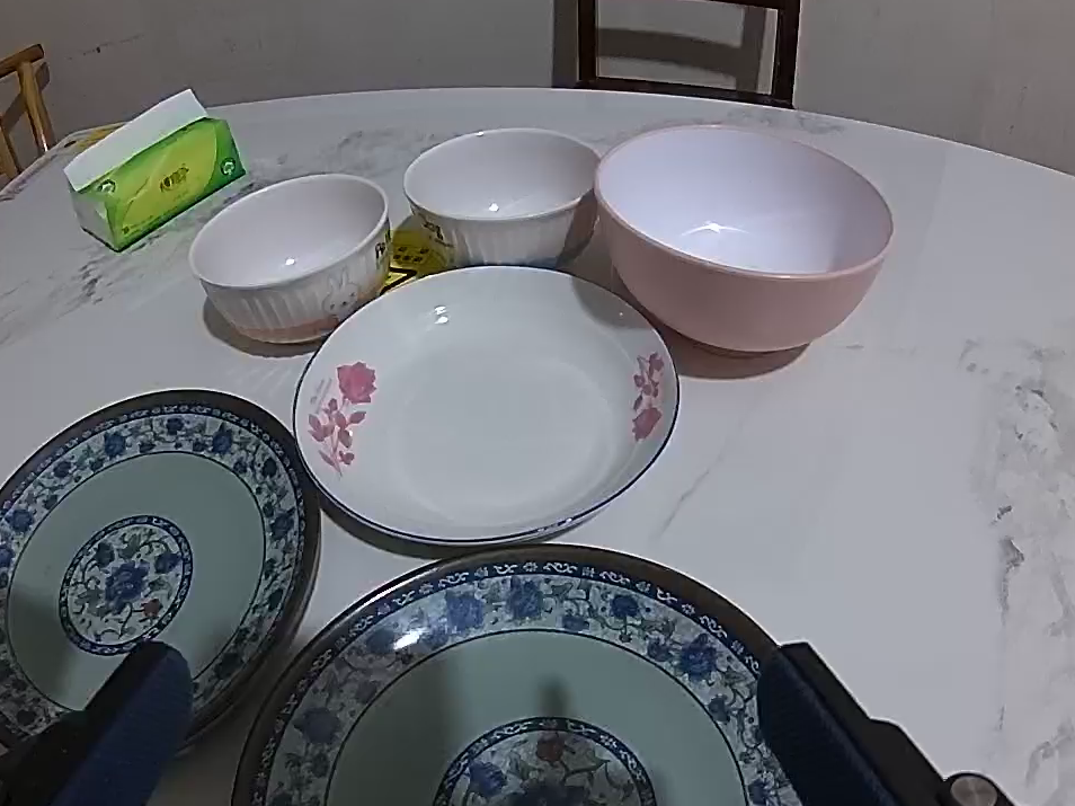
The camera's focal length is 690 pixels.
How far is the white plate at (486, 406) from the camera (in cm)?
30.4
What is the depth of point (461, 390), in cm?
34.2
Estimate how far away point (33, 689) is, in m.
0.242
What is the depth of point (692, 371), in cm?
33.4
